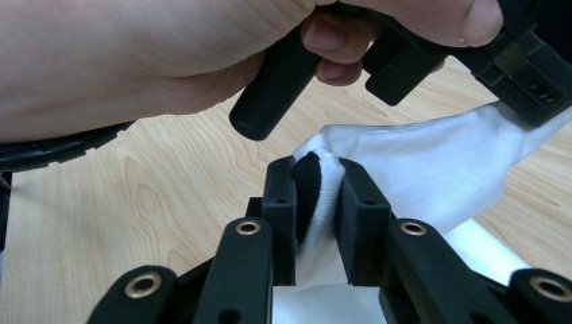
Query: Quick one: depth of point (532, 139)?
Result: 13.6 centimetres.
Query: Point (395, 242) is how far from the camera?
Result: 8.0 centimetres.
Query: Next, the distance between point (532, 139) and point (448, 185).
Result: 4.9 centimetres.
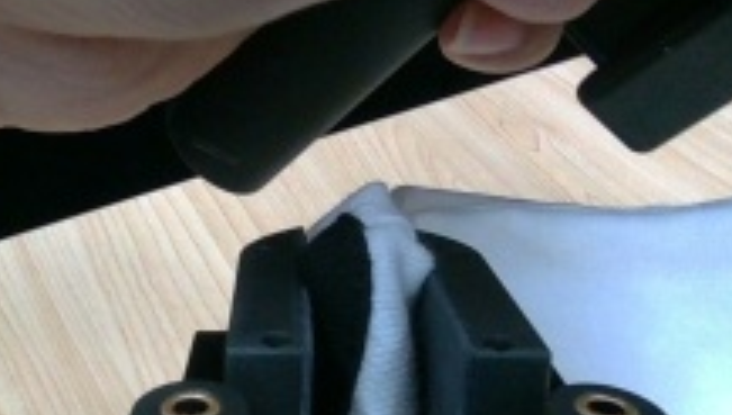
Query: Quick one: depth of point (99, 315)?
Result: 29.9 centimetres.
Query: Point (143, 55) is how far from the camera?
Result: 6.5 centimetres.
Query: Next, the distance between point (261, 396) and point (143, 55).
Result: 4.7 centimetres.
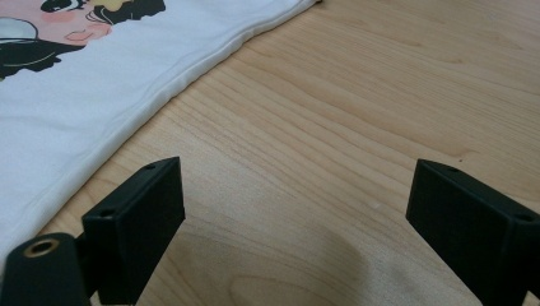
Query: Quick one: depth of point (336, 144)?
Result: 14.7 centimetres.
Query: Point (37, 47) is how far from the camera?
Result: 16.0 centimetres.
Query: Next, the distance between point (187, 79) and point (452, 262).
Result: 14.7 centimetres.
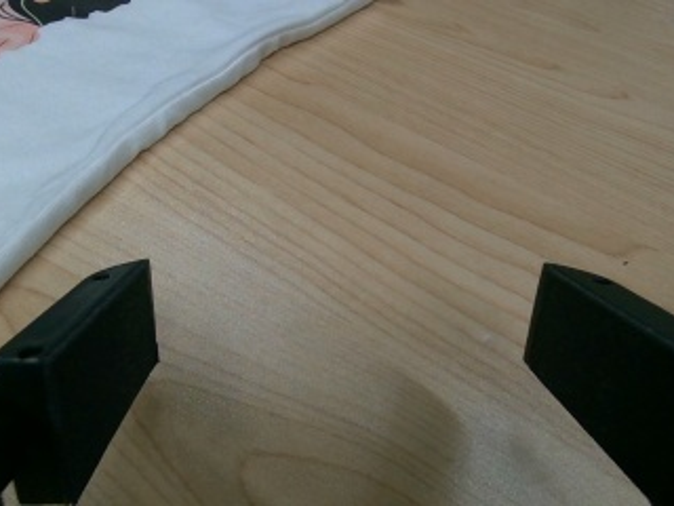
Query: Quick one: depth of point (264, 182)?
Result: 14.7 centimetres.
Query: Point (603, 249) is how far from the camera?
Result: 15.9 centimetres.
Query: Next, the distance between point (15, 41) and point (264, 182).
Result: 11.2 centimetres.
